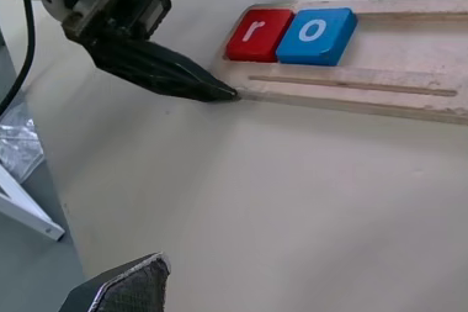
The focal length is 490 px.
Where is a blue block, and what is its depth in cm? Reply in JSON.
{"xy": [318, 35], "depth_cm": 22.3}
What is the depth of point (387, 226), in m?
0.175
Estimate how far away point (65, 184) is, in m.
0.286
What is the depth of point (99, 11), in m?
0.231
